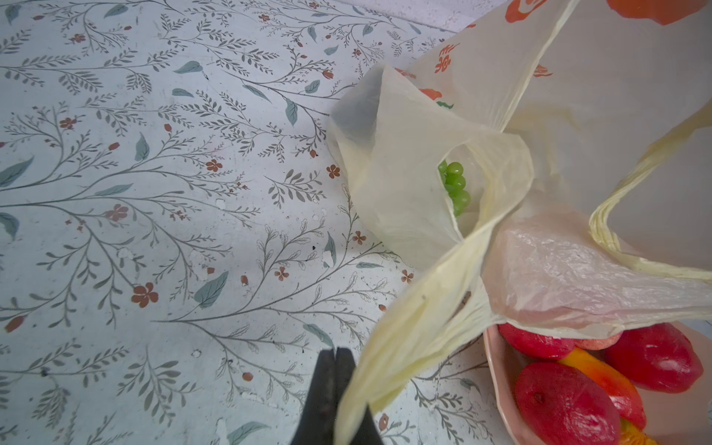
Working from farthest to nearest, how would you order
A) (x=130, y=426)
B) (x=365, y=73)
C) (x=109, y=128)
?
1. (x=365, y=73)
2. (x=109, y=128)
3. (x=130, y=426)

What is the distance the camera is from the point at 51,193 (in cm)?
21.7

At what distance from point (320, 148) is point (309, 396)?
0.860 feet

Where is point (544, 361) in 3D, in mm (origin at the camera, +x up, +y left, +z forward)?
(-117, -183, 220)

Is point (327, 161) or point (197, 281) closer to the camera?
point (197, 281)

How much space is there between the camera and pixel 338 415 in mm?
62

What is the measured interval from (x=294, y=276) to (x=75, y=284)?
17.1 cm

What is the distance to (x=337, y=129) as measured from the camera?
0.298 meters

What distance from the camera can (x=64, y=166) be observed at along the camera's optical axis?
22.7 centimetres

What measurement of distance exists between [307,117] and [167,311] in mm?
239

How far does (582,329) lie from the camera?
0.165 meters

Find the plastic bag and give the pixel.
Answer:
(396, 193)

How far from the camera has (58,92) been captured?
25.2 centimetres

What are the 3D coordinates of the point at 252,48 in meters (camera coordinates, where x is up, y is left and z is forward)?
(0.215, 0.115, 0.334)

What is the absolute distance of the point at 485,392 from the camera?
0.236 metres

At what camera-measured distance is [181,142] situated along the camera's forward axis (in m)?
0.260

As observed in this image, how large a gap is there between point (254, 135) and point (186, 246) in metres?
0.132

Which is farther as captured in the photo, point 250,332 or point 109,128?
point 109,128
